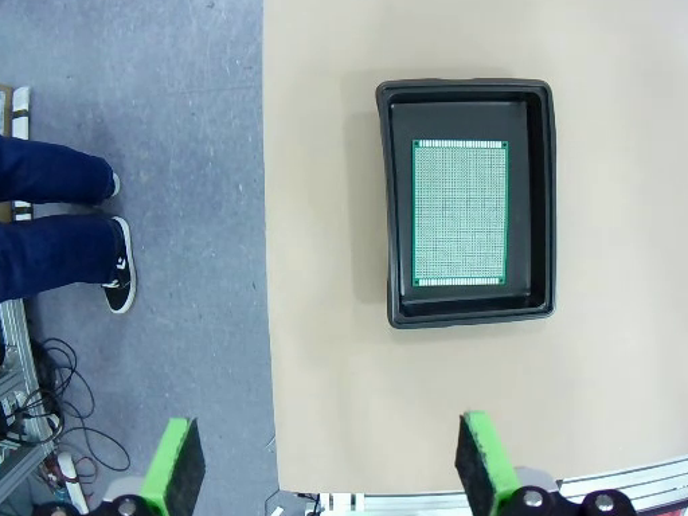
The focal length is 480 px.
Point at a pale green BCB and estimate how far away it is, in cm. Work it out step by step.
Location: (461, 211)
Edge pixels: (460, 140), (460, 285)
Size in the image = 285 - 140 = 145 px
Actual size ~ 12.0 cm
Distance from the camera = focal length * actual size / size in the image = 480 * 12.0 / 145 = 39.7 cm
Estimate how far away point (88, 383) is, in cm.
143.3
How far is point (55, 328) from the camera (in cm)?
139.6
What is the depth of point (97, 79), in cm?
121.3
